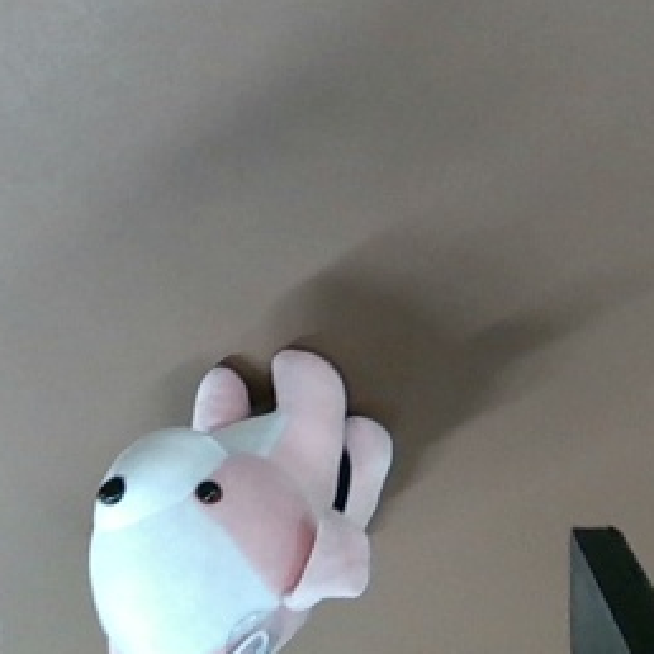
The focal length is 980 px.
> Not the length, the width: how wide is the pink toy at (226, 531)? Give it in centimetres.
10.5
